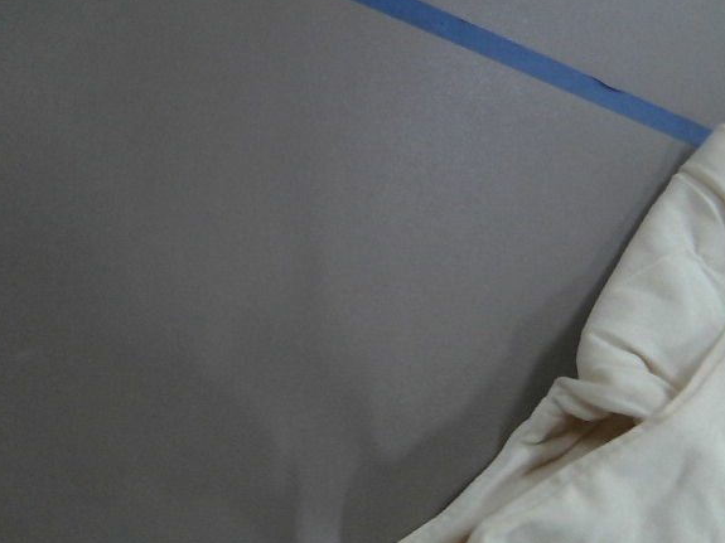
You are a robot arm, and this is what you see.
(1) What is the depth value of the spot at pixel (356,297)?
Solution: About 18.1 centimeters
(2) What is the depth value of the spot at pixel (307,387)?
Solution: About 17.2 centimeters
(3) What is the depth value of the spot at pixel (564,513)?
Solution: About 17.3 centimeters
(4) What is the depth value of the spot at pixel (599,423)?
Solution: About 18.8 centimeters
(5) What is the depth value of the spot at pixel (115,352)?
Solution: About 15.8 centimeters
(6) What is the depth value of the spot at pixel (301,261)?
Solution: About 17.7 centimeters
